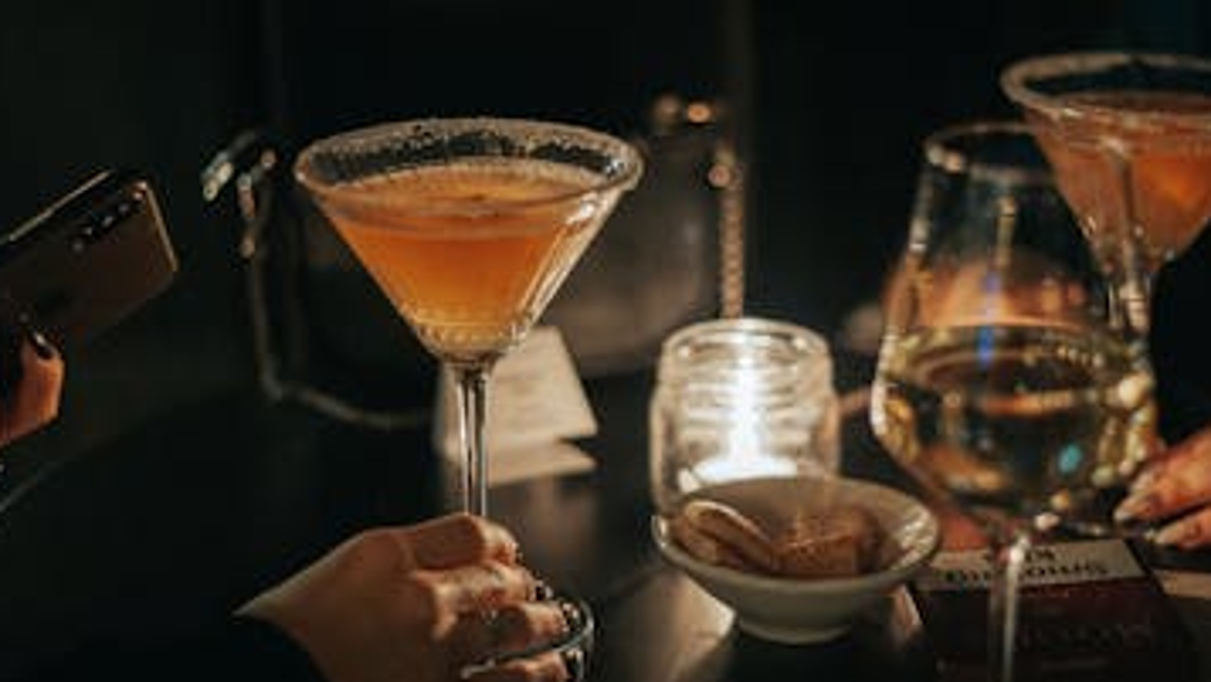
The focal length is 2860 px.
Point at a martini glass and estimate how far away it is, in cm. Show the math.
Location: (473, 245)
Opposite edges: (446, 123), (547, 646)
Size in pixels = √((547 - 446)² + (646 - 123)²) = 533 px
Physical size ≈ 17.7 cm
Distance from the camera = focal length · physical size / size in pixels = 2860 · 17.7 / 533 = 95.0 cm
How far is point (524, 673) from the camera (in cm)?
88.7
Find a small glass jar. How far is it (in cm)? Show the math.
Location: (741, 405)
Opposite edges: (652, 439), (832, 371)
Size in pixels = √((832 - 652)² + (439 - 371)²) = 192 px
Physical size ≈ 7.1 cm
Distance from the camera = focal length · physical size / size in pixels = 2860 · 7.1 / 192 = 105.8 cm
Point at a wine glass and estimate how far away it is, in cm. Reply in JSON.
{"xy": [1002, 456], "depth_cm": 79.2}
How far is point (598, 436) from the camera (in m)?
1.136
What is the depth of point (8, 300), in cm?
98.3
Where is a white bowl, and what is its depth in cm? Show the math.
Location: (805, 595)
Opposite edges: (669, 561), (937, 544)
Size in pixels = √((937 - 669)² + (561 - 544)²) = 269 px
Physical size ≈ 8.6 cm
Distance from the camera = focal length · physical size / size in pixels = 2860 · 8.6 / 269 = 91.4 cm
